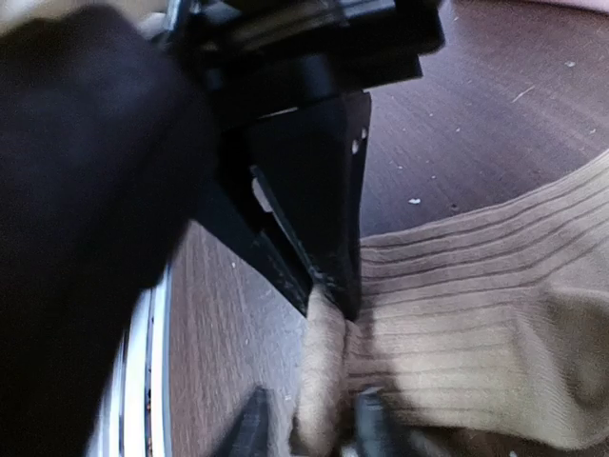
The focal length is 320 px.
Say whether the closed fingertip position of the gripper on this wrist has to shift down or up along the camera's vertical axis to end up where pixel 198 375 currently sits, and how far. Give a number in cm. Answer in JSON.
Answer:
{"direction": "down", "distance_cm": 2.0}

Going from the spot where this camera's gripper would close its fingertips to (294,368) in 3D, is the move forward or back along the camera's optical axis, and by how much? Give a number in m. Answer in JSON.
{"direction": "forward", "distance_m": 0.029}

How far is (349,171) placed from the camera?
0.070 m

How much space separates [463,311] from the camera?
0.099 meters

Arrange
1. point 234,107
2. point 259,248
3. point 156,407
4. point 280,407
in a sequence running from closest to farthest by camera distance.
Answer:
point 234,107, point 259,248, point 280,407, point 156,407

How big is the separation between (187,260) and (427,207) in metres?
0.154

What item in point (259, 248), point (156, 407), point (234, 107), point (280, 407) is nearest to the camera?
point (234, 107)

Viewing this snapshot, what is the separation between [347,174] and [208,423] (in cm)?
12.6

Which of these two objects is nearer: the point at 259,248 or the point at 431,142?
the point at 259,248

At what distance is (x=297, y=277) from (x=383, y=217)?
0.187 ft

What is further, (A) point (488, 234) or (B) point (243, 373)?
(B) point (243, 373)

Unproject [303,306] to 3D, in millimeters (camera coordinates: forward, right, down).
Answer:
(113, -2, 28)

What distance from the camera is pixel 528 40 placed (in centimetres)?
15.7

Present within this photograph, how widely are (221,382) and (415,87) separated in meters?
0.202

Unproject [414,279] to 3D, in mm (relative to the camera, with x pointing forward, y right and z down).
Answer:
(117, 40, 20)

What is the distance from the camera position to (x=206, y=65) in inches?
2.37

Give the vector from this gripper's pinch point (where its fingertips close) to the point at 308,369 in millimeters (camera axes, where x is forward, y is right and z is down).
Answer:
(1, -2, -10)

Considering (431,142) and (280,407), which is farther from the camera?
(431,142)

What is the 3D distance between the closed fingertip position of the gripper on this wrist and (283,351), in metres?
0.039

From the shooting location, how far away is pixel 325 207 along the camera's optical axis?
76 mm

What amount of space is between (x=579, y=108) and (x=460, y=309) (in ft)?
0.391

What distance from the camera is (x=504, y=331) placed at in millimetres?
88

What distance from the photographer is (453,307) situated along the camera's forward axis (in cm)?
10.2

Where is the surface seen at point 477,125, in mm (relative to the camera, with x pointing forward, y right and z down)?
(143, 85, -51)

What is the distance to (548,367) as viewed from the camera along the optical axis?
0.241 ft

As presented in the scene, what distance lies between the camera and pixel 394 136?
0.169 meters

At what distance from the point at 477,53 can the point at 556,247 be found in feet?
0.494
